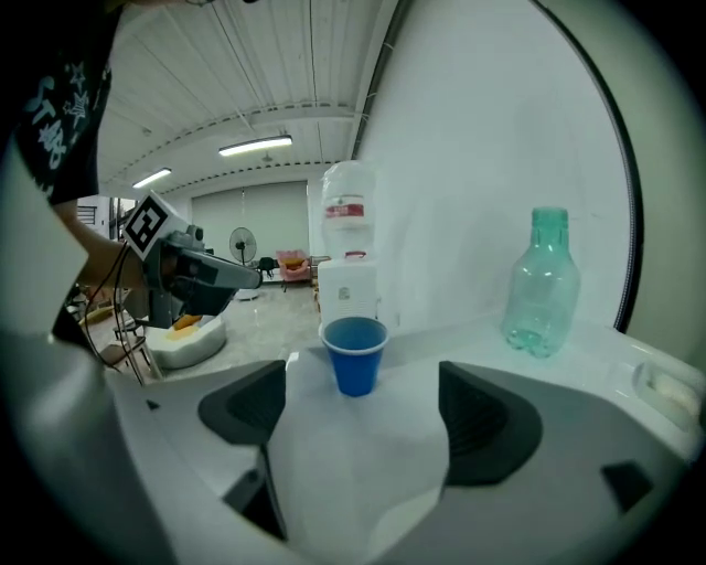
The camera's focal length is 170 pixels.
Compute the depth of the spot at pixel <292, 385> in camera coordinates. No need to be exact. 7 inches
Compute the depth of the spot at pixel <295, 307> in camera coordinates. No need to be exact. 102 inches
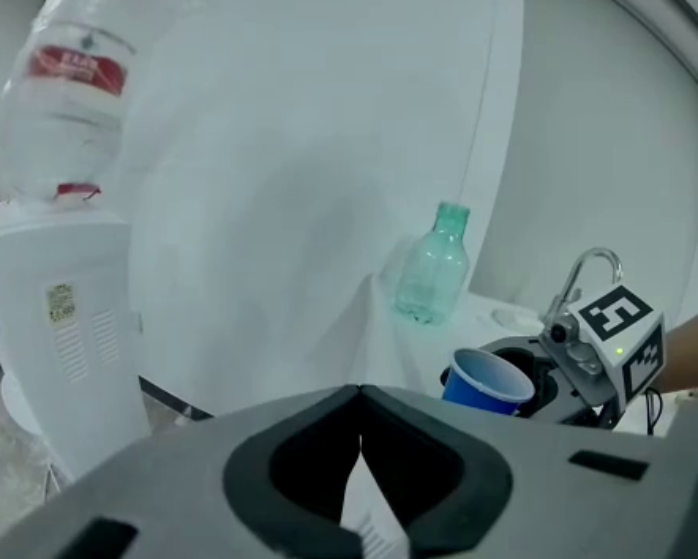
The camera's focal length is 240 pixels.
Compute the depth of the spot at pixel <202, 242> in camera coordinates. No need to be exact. 26 inches
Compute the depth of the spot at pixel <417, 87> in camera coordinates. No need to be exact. 19 inches
